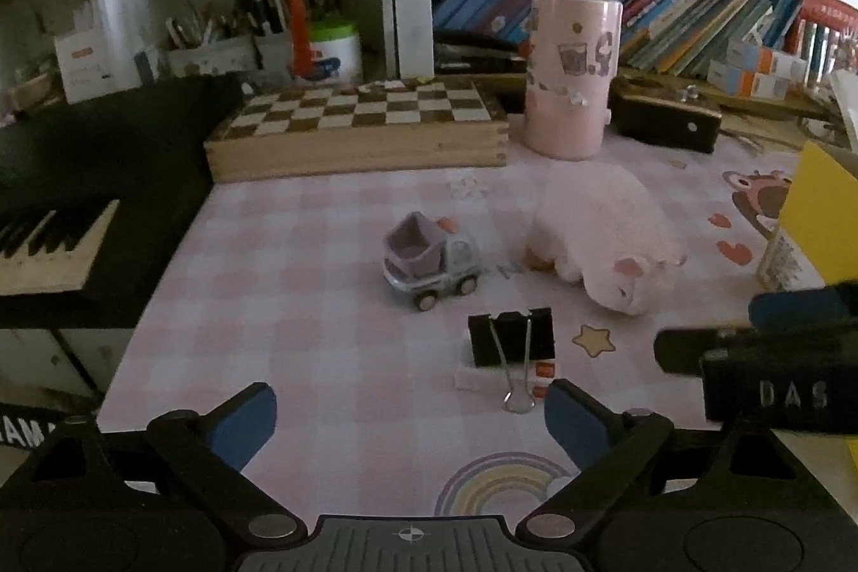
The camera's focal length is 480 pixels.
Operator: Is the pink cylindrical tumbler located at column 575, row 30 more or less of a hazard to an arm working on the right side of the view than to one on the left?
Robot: more
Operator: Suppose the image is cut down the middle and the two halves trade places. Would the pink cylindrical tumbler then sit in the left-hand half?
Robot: yes
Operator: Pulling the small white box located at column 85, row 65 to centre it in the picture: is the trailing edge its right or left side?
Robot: left
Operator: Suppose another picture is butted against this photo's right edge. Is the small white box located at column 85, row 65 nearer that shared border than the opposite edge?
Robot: no
